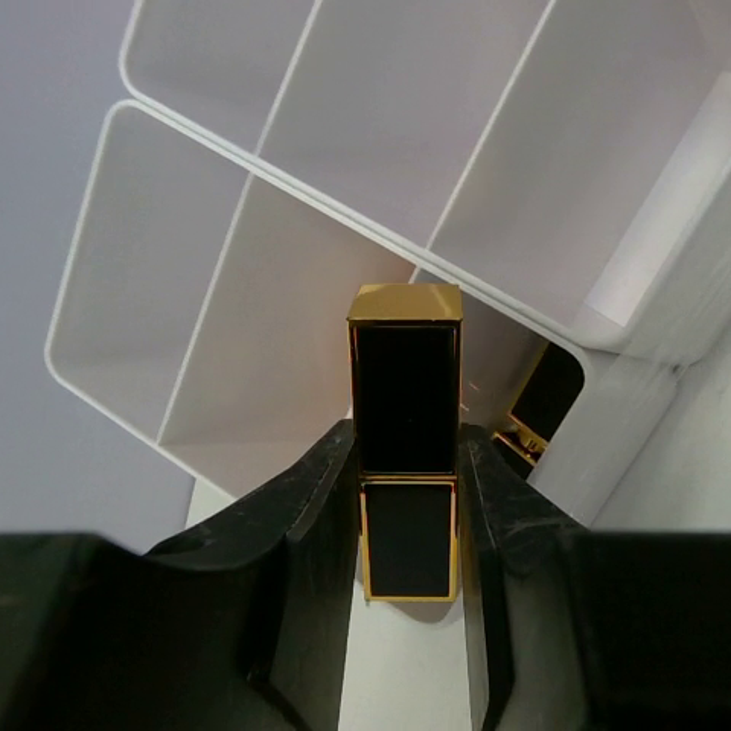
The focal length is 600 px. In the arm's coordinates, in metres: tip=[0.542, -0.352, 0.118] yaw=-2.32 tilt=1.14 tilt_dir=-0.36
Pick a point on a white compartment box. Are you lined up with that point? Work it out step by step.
White compartment box: pixel (602, 163)
Spot straight below the gripper: (583, 439)
Gap right in the image ~ 0.031 m
Gap up in the image ~ 0.082 m
Image right, in the arm's axes = (cos(yaw), sin(yaw)) = (cos(-2.32), sin(-2.32)) = (-0.681, -0.732)
Image up, in the arm's axes = (-sin(yaw), cos(yaw)) = (0.732, -0.681)
Move = gap right * image right + gap up * image up = 0.031 * (-0.681, -0.732) + 0.082 * (0.732, -0.681) = (0.039, -0.079) m
Target = tip + move = (0.542, -0.352) + (0.039, -0.079) = (0.581, -0.431) m
Distance to move = sqrt(0.039**2 + (-0.079)**2) = 0.088 m
Lined up (within 0.02 m)? 0.088 >= 0.02, so no
